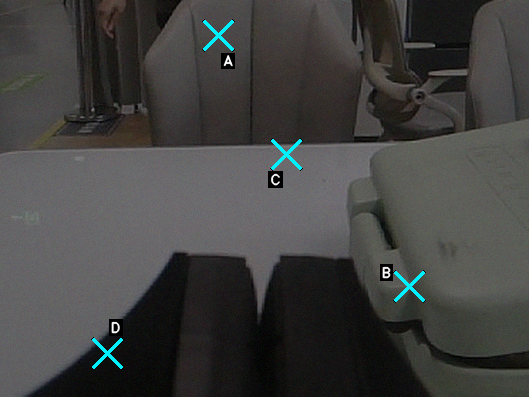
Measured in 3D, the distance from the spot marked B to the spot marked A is 110.9 cm.
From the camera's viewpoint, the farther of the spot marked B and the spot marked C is the spot marked C.
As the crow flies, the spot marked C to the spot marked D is 81.2 cm.
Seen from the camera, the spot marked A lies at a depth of 141.9 cm.
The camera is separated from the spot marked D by 8.6 cm.
